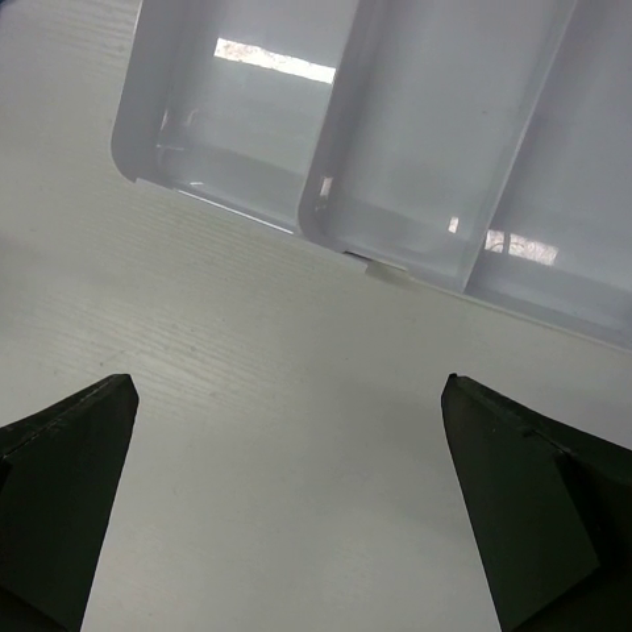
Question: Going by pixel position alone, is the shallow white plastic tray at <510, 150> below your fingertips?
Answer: no

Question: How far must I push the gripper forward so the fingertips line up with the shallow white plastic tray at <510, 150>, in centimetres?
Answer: 13 centimetres

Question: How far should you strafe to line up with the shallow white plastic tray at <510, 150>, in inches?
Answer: 4 inches to the right

